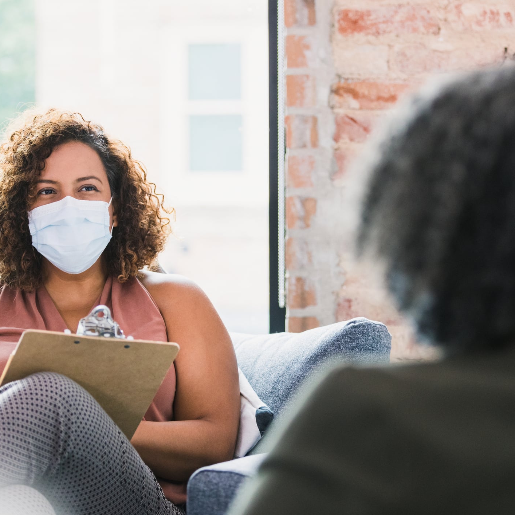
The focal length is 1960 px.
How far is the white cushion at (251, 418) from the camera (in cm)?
307.7
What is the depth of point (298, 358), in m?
3.031
